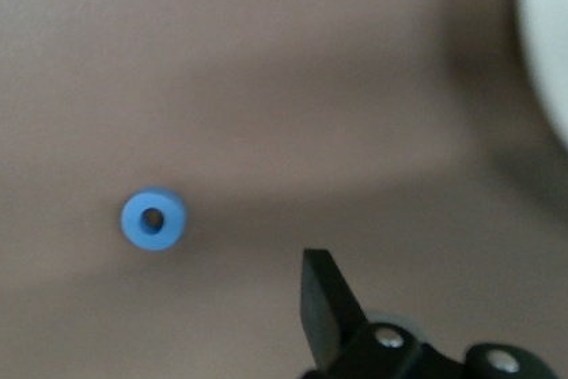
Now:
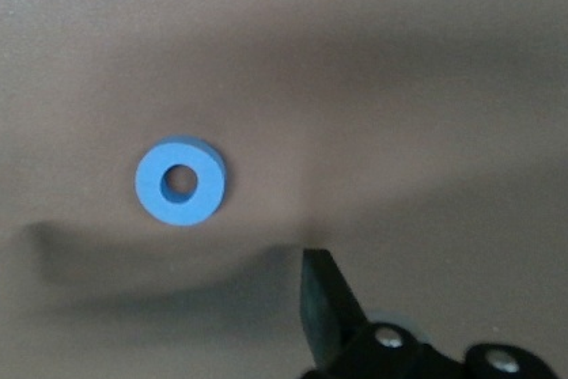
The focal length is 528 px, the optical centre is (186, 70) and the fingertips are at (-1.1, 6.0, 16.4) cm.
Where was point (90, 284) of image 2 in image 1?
[88, 296]
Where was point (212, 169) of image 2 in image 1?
[175, 210]
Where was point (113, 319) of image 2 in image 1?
[106, 332]
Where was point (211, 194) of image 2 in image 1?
[175, 227]
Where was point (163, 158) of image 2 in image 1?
[140, 203]
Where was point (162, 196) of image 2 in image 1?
[140, 230]
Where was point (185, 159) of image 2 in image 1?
[156, 204]
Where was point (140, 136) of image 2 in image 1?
[125, 186]
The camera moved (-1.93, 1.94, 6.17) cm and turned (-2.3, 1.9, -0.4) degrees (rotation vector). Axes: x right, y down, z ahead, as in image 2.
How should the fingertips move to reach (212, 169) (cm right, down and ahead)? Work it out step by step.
Same point in image 1: (175, 210)
Lens distortion: small
Corrected for the turn = (175, 210) rotated by (2.3, -1.9, 0.4) degrees = (157, 188)
Parallax in x = 157 − 212 = -55 px
Pixels from centre = 157 − 186 = -29 px
Depth = (focal length × move right − pixels from centre × move ahead) / parallax = (528 × (-1.93) − (-29) × 6.17) / (-55) = (-1019.04 − (-178.93)) / (-55) = -840.11 / (-55) = 15.3 cm
Right of the camera = (x − centre x) × depth / focal length = (212 − 186) × 15.3 / 528 = 0.8 cm
Down from the camera = (y − centre y) × depth / focal length = (169 − 70) × 15.3 / 528 = 2.9 cm
Offset = (right, down, depth) − fingertips = (0.8, 2.9, 15.3) − (-1.1, 6.0, 16.4) = (1.9, -3.1, -1.1) cm
Is that point where the fingertips would close? no
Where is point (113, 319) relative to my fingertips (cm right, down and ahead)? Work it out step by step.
Same point in image 1: (106, 332)
Lens distortion: small
Corrected for the turn = (106, 332) rotated by (2.3, -1.9, 0.4) degrees = (88, 307)
Parallax in x = 88 − 113 = -25 px
Pixels from centre = 88 − 186 = -98 px
Depth = (focal length × move right − pixels from centre × move ahead) / parallax = (528 × (-1.93) − (-98) × 6.17) / (-25) = (-1019.04 − (-604.66)) / (-25) = -414.38 / (-25) = 16.6 cm
Right of the camera = (x − centre x) × depth / focal length = (113 − 186) × 16.6 / 528 = -2.3 cm
Down from the camera = (y − centre y) × depth / focal length = (319 − 70) × 16.6 / 528 = 7.8 cm
Offset = (right, down, depth) − fingertips = (-2.3, 7.8, 16.6) − (-1.1, 6.0, 16.4) = (-1.2, 1.8, 0.2) cm
Is that point where the fingertips would close? no
